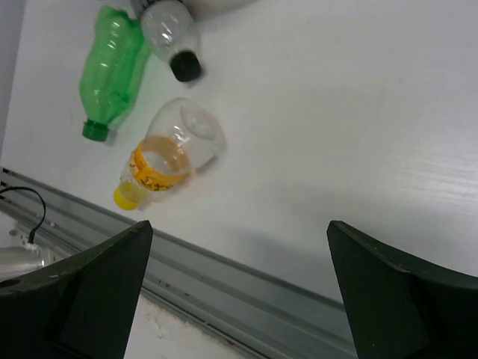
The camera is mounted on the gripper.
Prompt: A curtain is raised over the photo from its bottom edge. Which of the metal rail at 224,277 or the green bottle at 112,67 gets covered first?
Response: the metal rail

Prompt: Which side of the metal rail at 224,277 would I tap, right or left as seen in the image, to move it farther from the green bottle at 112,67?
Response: left

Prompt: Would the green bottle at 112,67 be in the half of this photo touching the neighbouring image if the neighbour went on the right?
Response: no

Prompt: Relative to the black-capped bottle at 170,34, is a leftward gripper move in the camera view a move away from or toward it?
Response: toward

